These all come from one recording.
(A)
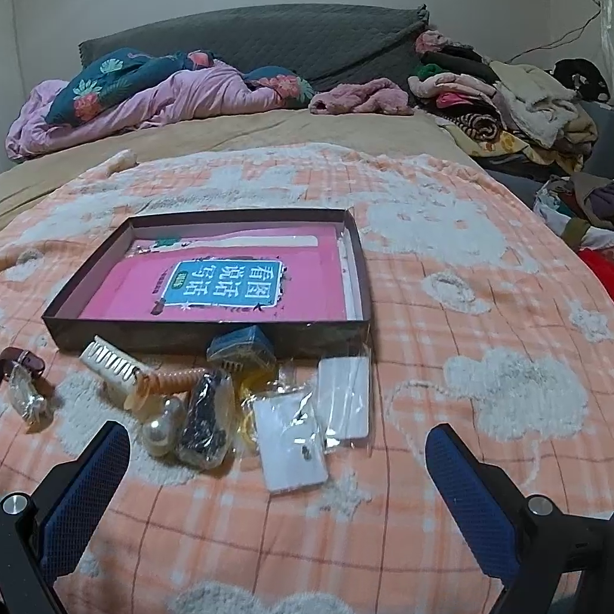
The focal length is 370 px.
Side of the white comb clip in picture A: left.
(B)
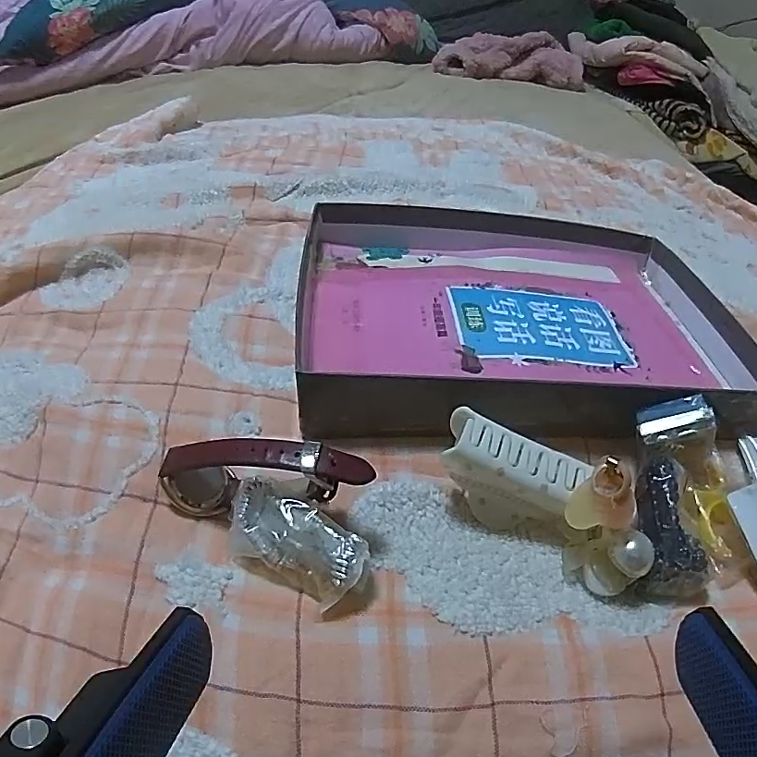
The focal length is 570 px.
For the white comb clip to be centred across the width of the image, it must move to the left.
